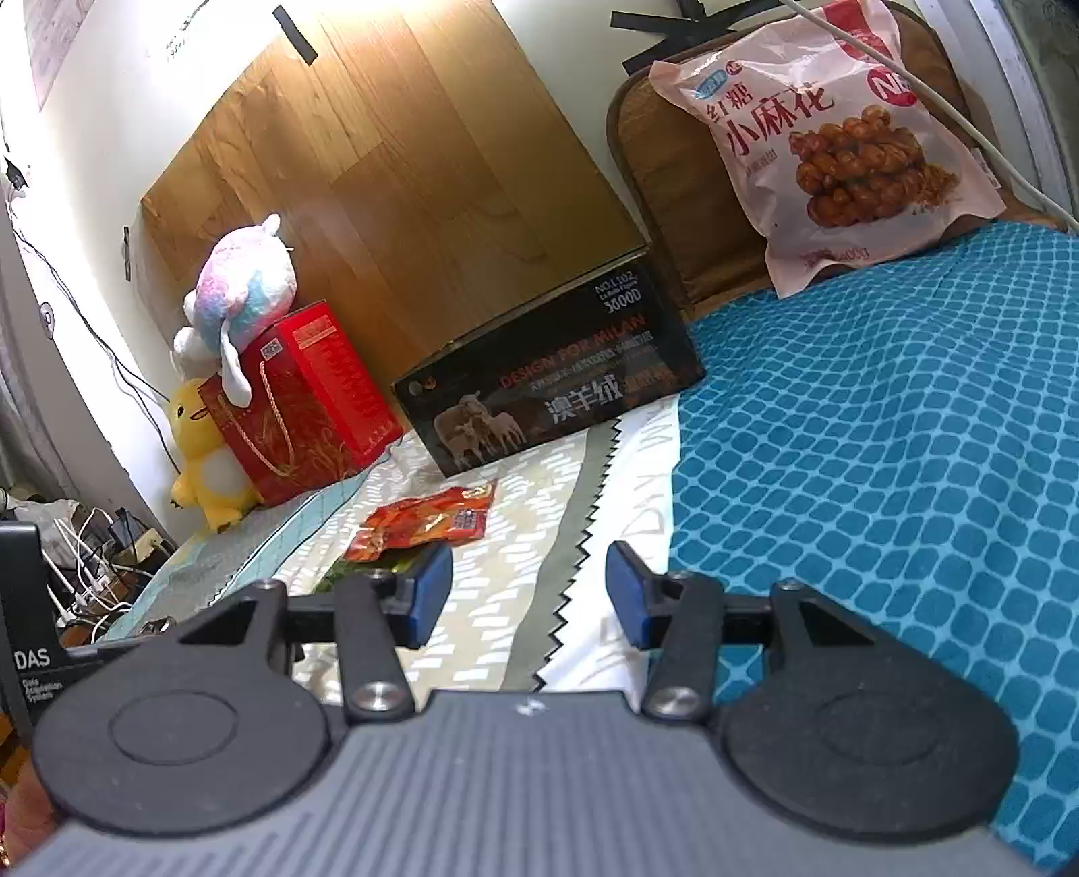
- What width must the gripper clear to close on the dark box seen at (x=601, y=345)? Report lengths in millimetres.
= 79
- how far away is the wooden board seen at (x=432, y=190) from the camera in this shot
Report lengths in millimetres.
= 439
- Which is closer: the red gift bag seen at (x=316, y=421), the orange-red packet seen at (x=455, y=516)?
= orange-red packet
- What's the distance to the dark box seen at (x=601, y=345) from the camera position? Report lengths in millimetres.
= 258
